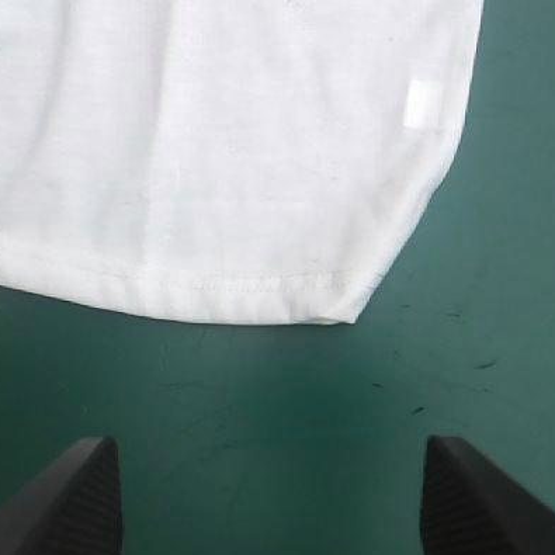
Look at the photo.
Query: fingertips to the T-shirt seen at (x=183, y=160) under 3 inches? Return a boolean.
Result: false
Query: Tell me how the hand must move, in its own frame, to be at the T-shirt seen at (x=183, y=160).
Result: left: 1.3 inches / up: 1.1 inches / forward: 7.5 inches
